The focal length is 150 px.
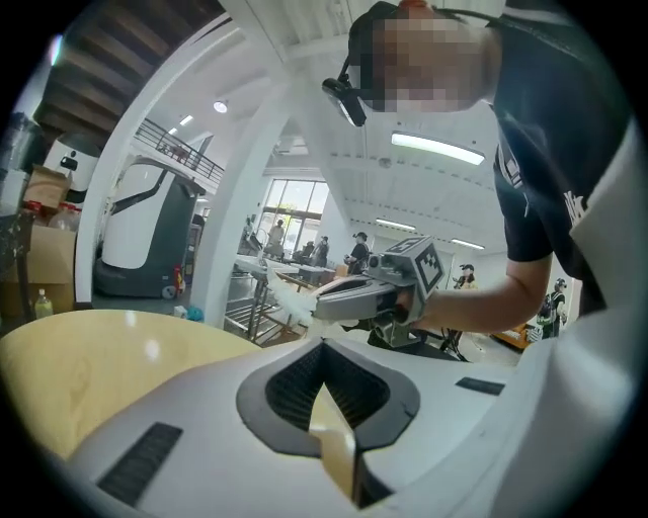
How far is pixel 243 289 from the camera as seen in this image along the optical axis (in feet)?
5.355

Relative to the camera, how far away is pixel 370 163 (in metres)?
2.308

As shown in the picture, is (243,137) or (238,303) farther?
(238,303)

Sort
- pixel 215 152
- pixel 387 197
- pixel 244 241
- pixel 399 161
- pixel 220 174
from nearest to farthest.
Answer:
pixel 399 161 → pixel 244 241 → pixel 387 197 → pixel 215 152 → pixel 220 174

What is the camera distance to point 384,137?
1718 mm

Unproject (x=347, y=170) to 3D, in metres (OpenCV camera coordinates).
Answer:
(0.523, -1.796, 2.813)

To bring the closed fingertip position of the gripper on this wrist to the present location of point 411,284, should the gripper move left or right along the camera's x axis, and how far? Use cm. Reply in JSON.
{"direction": "right", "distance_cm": 9.9}

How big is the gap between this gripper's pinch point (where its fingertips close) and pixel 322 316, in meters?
0.054

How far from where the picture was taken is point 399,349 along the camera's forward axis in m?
0.888

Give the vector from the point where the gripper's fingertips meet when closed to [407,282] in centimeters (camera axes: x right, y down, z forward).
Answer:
(9.6, -2.5, 6.1)

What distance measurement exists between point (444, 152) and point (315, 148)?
1.764m

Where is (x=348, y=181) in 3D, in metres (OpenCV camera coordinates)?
(0.610, -1.763, 3.221)

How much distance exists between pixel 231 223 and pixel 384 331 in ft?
3.833

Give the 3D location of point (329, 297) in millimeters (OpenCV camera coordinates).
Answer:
(9, 44, 169)

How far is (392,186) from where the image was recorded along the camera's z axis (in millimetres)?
2910

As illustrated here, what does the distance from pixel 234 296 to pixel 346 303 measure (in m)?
1.662

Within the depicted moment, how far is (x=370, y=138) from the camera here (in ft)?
5.991

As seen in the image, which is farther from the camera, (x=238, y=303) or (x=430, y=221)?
(x=430, y=221)

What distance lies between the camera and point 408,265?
17.3cm

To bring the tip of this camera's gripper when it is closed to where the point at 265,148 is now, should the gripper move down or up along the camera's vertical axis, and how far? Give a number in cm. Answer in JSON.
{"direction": "up", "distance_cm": 98.3}

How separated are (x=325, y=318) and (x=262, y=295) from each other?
1.054 metres

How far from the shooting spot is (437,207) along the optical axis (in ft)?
9.942

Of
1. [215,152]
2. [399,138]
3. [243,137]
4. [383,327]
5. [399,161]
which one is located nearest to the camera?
[383,327]

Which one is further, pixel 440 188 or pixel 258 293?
pixel 440 188

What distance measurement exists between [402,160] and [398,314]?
9.139 feet

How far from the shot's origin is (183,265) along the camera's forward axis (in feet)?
3.481

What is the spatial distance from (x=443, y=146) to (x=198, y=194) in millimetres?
2521
